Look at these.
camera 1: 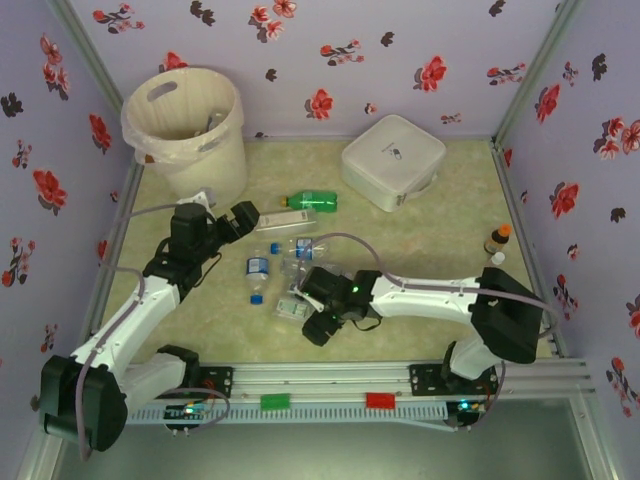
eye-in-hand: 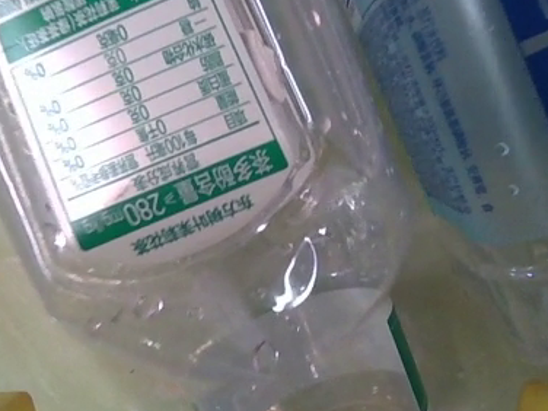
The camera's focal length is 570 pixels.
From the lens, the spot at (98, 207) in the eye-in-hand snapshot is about 7 cm away.
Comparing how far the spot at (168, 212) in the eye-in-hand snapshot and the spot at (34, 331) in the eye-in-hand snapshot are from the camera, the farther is the spot at (34, 331) in the eye-in-hand snapshot.
